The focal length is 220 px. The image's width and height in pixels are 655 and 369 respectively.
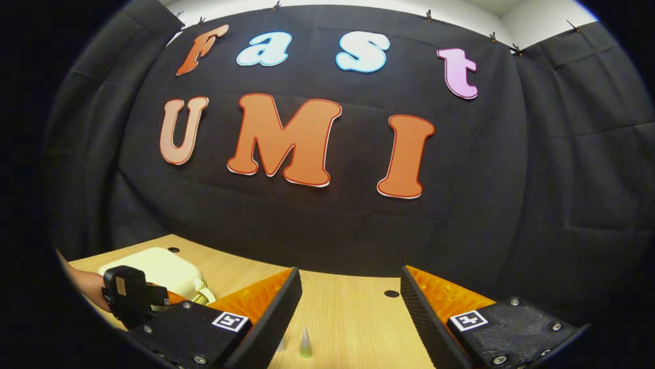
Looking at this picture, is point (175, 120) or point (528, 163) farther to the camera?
point (175, 120)

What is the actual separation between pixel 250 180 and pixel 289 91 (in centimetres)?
35.6

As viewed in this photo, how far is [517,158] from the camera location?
1.772 ft

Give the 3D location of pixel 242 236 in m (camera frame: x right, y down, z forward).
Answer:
(-0.316, 0.218, 0.711)

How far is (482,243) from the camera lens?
621mm

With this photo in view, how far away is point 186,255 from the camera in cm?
62.9

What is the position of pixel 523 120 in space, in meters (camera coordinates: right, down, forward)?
(0.762, -0.278, 0.517)

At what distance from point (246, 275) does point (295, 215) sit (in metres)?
0.300

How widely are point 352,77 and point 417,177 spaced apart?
438mm

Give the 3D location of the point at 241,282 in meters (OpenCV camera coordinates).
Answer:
(-0.285, 0.354, 0.571)

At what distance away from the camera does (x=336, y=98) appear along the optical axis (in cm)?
62.4

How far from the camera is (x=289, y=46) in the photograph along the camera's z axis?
0.639 m

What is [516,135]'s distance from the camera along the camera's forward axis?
535 millimetres

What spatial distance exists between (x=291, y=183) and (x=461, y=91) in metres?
0.715

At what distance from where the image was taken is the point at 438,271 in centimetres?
66.3

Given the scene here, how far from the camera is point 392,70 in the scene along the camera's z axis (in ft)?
1.991

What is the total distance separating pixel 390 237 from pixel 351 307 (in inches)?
11.65

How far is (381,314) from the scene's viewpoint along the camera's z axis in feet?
1.609

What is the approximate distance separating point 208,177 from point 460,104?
0.957 metres

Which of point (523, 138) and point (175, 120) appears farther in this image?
point (175, 120)
